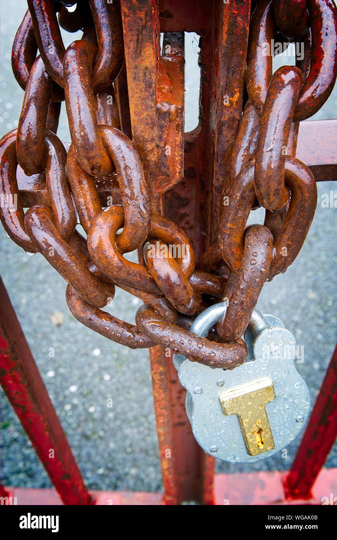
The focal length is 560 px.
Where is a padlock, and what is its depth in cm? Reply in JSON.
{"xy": [245, 392], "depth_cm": 27.3}
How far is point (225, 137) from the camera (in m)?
0.25
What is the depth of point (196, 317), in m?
0.25
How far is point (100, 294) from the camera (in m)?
0.24
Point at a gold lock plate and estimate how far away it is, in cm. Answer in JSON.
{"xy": [251, 413], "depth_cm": 27.9}
